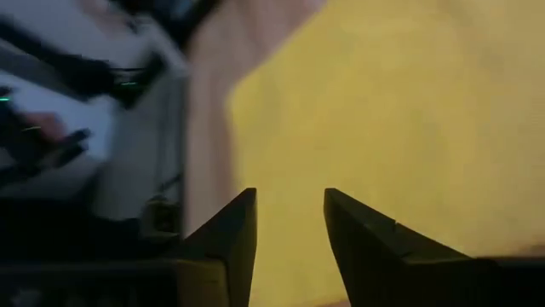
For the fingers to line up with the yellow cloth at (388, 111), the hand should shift 3.3 inches right.
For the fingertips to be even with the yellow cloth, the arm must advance 5.0 inches.
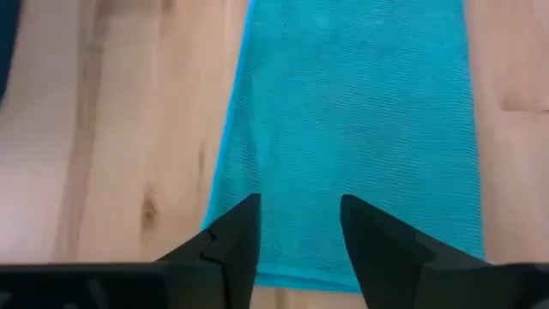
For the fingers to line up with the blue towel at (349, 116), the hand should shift 1.3 inches right.
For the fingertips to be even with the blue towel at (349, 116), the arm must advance 2.8 inches.
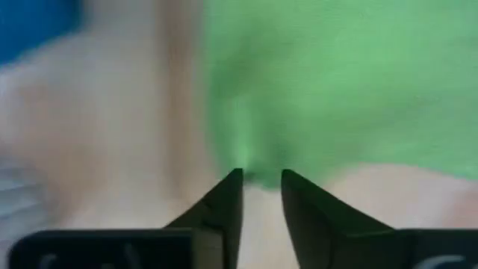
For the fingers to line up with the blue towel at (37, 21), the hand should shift 4.2 inches left.
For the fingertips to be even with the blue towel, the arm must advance 1.1 inches.
